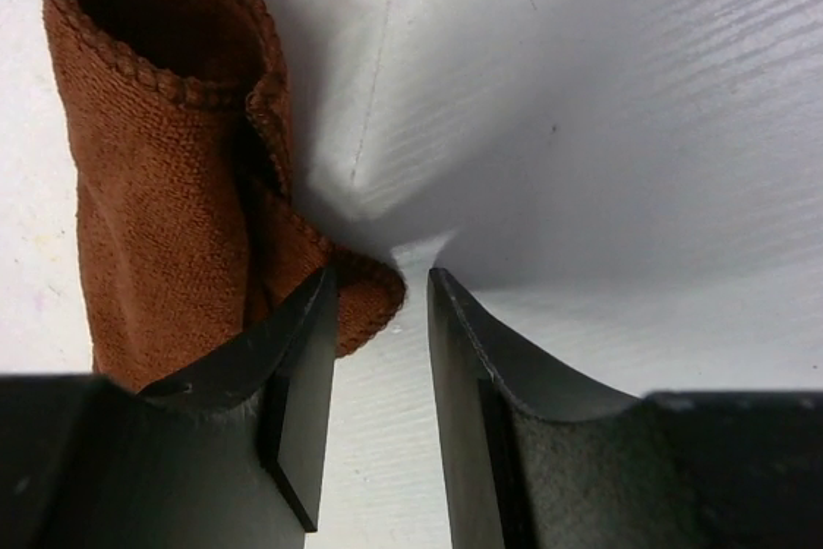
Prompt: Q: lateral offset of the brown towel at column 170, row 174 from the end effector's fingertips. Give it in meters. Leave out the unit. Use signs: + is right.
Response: -0.043

